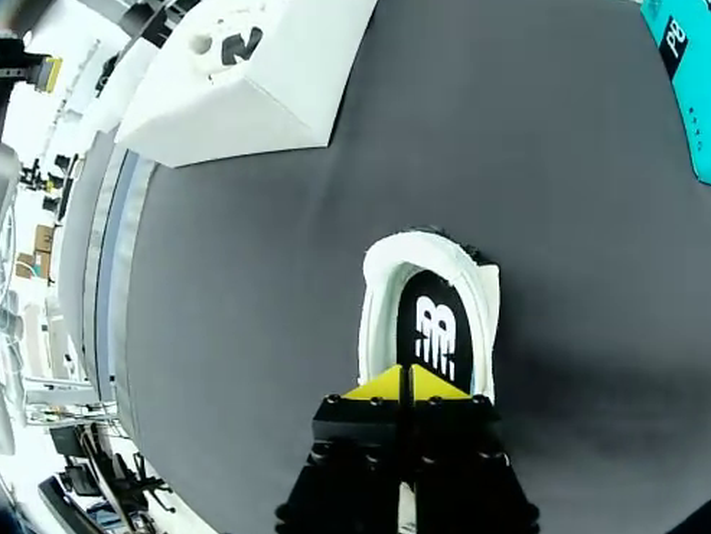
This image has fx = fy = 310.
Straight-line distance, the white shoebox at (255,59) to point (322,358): 27.3cm.
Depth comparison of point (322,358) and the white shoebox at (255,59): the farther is point (322,358).
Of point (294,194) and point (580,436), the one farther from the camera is point (294,194).
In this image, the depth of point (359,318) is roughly 27.4cm.
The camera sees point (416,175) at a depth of 26.6cm.
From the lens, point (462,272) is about 14.5cm away.
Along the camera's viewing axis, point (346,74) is 31.3cm out.
